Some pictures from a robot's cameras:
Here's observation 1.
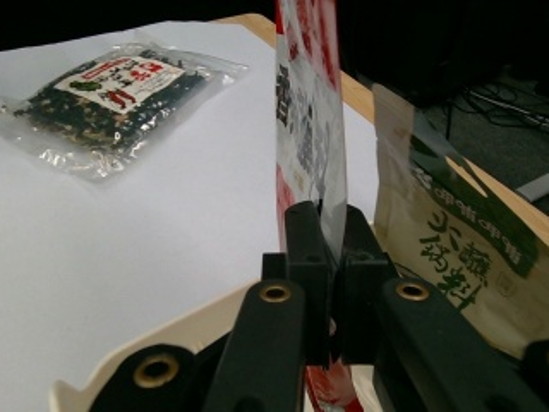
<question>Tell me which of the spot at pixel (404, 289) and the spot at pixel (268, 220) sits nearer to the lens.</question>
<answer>I'd say the spot at pixel (404, 289).</answer>
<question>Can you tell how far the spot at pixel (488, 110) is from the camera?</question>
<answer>1676mm.</answer>
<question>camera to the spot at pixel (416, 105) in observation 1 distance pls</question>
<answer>Estimated at 1671mm.</answer>
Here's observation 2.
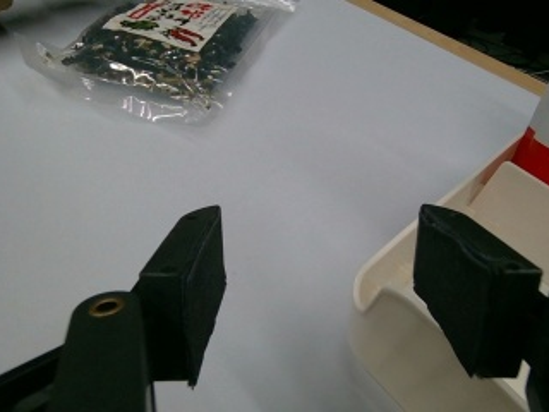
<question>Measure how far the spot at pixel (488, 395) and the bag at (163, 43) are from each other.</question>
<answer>That's roughly 374mm.</answer>
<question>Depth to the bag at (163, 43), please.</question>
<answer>It's about 363mm away.</answer>
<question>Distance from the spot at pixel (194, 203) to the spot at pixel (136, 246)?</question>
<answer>Roughly 49mm in a straight line.</answer>
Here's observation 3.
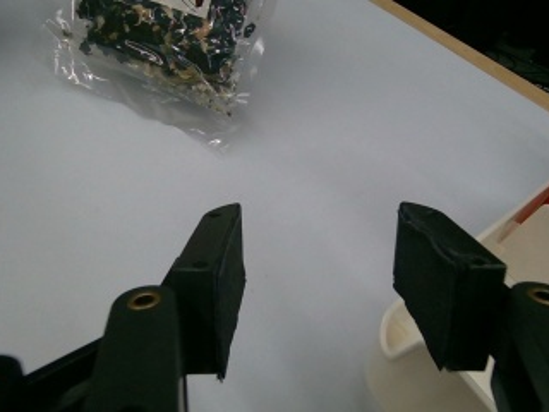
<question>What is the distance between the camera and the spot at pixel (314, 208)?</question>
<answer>It's roughly 271mm from the lens.</answer>
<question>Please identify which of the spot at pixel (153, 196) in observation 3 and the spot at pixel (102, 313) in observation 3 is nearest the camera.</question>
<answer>The spot at pixel (102, 313) in observation 3 is closest.</answer>
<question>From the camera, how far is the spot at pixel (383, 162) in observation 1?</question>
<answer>It's about 216mm away.</answer>
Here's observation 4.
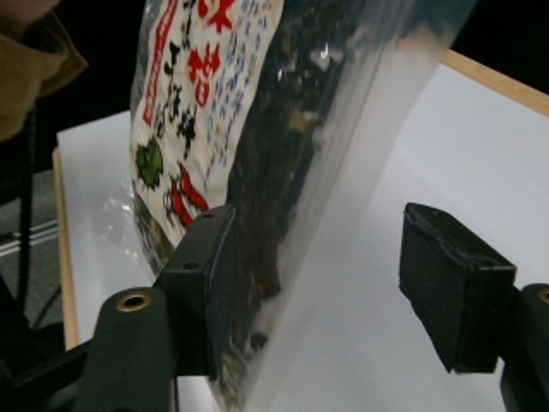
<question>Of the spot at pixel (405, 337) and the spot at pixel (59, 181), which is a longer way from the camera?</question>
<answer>The spot at pixel (59, 181) is deeper.</answer>
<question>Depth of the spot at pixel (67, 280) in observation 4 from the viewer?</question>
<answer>It's about 318mm away.</answer>
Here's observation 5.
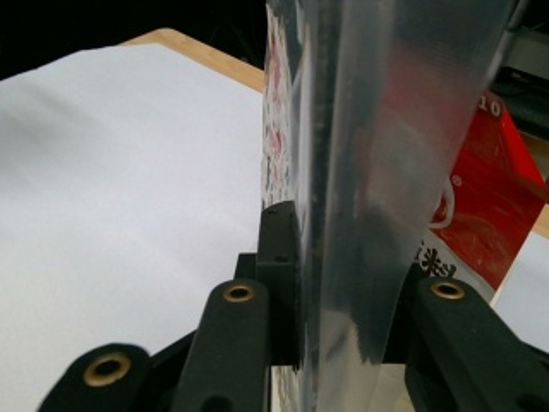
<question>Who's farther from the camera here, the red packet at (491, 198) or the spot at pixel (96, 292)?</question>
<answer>The spot at pixel (96, 292) is deeper.</answer>
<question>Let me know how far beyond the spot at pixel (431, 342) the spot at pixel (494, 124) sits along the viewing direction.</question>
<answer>Approximately 92mm.</answer>
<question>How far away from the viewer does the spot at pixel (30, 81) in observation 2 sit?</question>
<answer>Its depth is about 361mm.</answer>
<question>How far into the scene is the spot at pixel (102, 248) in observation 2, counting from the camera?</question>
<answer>About 245mm.</answer>
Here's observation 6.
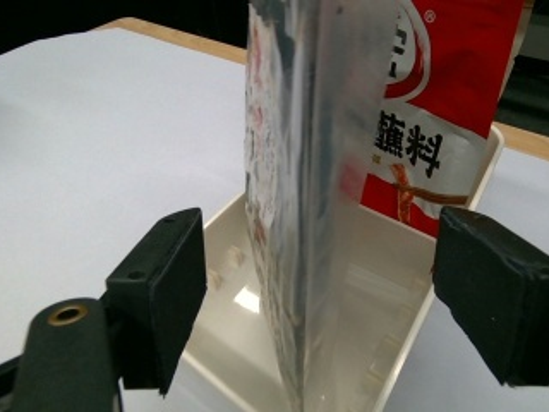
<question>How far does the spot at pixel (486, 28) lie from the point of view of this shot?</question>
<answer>148mm, roughly.</answer>
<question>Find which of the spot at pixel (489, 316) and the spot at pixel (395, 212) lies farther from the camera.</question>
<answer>I think the spot at pixel (395, 212).</answer>
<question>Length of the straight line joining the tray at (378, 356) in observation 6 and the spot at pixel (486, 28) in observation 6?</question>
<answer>Just about 185mm.</answer>
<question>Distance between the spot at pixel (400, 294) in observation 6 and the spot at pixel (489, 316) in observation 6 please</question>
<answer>Looks like 189mm.</answer>
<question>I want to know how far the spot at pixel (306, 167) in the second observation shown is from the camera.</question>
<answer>298mm.</answer>
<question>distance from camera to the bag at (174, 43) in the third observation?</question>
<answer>Looks like 343mm.</answer>
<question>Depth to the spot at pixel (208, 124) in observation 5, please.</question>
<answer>500mm, roughly.</answer>
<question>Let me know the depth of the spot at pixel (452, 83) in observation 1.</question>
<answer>Approximately 1641mm.</answer>
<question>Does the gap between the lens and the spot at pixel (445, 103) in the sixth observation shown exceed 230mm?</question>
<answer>no</answer>
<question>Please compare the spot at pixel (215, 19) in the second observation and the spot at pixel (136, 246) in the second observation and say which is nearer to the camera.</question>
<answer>I'd say the spot at pixel (136, 246) in the second observation.</answer>
